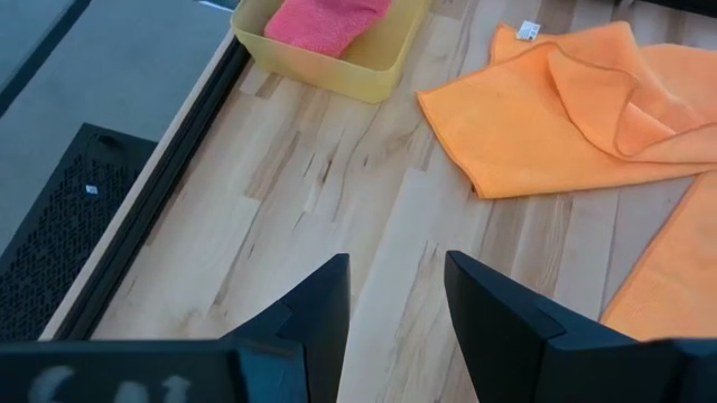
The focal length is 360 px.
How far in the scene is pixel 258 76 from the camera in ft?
1.428

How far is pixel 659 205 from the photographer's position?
0.374 meters

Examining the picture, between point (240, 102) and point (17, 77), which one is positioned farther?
point (17, 77)

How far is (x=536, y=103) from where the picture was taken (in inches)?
15.89

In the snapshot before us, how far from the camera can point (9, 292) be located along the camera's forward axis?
622 mm

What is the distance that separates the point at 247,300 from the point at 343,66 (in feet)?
0.823

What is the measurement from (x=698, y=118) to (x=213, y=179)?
526 millimetres

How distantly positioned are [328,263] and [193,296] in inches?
12.09

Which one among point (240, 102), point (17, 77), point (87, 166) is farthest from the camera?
point (17, 77)

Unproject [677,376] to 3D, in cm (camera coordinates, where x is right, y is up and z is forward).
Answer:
(3.1, -1.7, 3.6)

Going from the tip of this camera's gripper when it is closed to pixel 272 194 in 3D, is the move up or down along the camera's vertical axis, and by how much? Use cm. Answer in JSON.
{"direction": "up", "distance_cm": 3.1}

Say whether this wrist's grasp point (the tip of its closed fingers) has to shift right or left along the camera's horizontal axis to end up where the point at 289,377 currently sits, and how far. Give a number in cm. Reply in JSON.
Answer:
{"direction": "left", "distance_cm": 2.0}

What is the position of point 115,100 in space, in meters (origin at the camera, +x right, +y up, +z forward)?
(-0.978, 0.419, 1.429)

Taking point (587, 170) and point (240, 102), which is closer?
point (587, 170)

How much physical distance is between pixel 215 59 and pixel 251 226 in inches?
8.33

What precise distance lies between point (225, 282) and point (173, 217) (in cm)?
9.3

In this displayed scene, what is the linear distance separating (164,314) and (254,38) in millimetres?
291

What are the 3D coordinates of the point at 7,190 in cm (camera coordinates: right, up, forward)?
(-129.1, 5.3, 130.9)

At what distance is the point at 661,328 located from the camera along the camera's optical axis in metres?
0.331

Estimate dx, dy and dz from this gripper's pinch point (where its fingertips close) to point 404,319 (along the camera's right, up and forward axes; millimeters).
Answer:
(31, -89, 232)

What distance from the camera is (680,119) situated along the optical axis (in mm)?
385

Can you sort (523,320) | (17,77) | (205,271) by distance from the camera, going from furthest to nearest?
(17,77) → (205,271) → (523,320)

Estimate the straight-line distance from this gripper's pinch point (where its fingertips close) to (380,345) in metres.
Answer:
0.251

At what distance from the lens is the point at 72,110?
1419mm

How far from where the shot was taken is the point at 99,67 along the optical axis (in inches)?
58.43

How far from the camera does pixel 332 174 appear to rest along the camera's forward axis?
1.287ft

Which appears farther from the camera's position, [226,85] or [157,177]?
[226,85]
